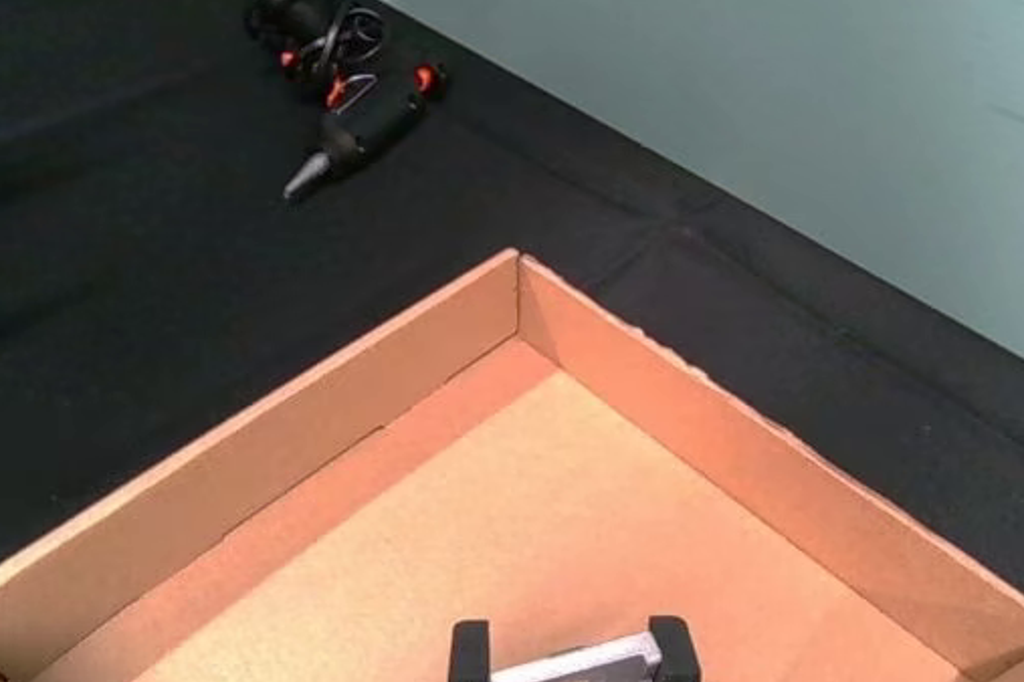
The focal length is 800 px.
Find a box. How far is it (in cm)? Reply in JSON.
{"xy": [172, 670], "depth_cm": 22.2}
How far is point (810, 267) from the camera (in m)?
0.34
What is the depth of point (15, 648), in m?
0.21
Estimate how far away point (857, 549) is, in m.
0.23
